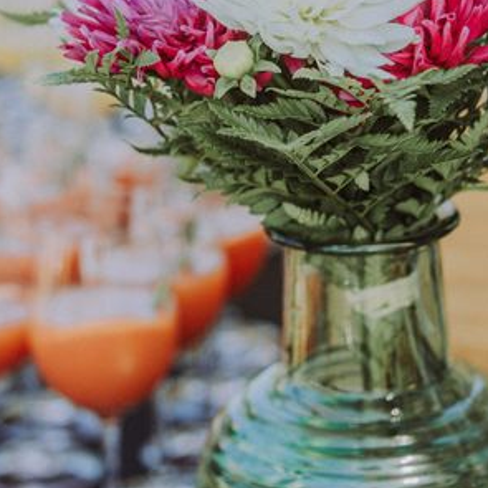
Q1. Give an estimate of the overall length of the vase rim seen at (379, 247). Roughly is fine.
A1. About 8 cm.

